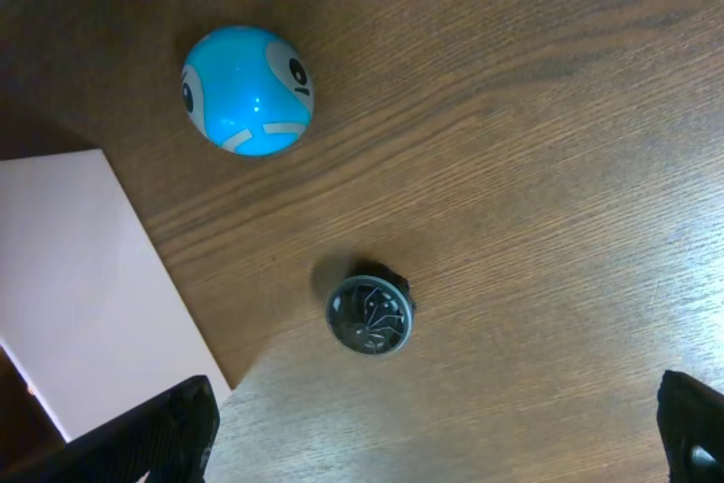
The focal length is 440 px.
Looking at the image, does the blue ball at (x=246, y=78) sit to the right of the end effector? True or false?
False.
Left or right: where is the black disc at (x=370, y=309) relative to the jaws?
left
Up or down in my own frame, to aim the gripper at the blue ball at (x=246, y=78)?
up
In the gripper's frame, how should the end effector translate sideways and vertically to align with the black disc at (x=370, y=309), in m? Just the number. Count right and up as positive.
[-0.032, -0.070]
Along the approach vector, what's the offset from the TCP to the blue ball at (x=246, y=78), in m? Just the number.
0.130
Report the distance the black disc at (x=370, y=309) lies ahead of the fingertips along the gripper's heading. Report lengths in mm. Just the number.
141
